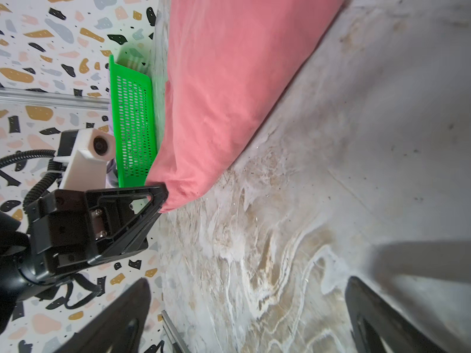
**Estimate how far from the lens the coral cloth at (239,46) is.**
roughly 12 cm

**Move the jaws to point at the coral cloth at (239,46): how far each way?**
left 0 cm, up 10 cm

